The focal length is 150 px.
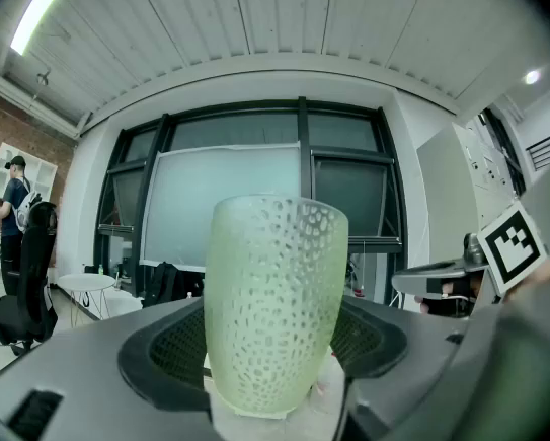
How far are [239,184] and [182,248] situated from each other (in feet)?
2.704

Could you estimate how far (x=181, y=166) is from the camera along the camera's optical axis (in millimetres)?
1430

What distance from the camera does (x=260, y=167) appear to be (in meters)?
1.371

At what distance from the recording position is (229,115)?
1.555 m

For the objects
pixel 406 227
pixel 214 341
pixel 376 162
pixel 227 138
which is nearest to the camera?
pixel 214 341

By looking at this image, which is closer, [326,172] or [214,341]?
[214,341]

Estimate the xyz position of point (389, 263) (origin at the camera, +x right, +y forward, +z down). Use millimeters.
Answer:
(1152, 1321, 425)

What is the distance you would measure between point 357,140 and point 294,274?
75.11 inches

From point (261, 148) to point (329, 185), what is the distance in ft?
2.420

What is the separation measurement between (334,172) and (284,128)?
71.8 centimetres

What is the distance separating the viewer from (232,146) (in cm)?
143.0

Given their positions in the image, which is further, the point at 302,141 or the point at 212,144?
the point at 212,144

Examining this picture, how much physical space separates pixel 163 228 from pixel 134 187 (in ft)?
2.452

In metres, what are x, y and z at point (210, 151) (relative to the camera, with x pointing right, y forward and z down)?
(-0.671, 1.438, -0.722)

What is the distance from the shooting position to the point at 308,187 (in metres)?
1.246

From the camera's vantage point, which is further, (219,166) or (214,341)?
(219,166)

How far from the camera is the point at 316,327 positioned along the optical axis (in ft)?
0.191

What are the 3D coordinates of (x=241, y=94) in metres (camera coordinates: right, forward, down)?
(-0.351, 1.374, -1.379)

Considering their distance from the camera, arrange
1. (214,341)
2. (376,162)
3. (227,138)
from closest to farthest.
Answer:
(214,341)
(376,162)
(227,138)

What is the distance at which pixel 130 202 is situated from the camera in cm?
139.1

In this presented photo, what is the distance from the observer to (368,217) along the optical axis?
1.382 m

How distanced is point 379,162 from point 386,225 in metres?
0.626

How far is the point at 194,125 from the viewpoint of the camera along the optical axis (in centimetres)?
157.7
